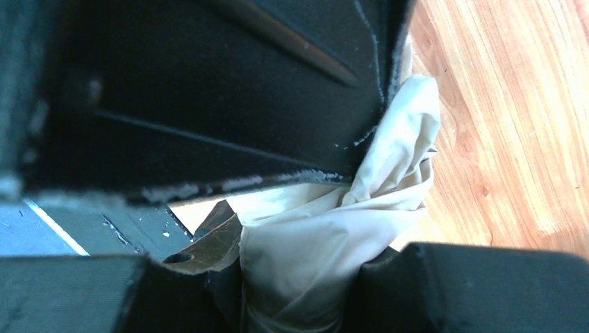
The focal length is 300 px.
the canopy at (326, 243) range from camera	8 centimetres
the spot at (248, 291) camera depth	8 centimetres
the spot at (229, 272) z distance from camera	7 centimetres
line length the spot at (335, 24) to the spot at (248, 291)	7 centimetres
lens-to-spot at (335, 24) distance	6 centimetres
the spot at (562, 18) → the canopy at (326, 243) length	23 centimetres
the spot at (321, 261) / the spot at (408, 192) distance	4 centimetres
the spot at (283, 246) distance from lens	8 centimetres
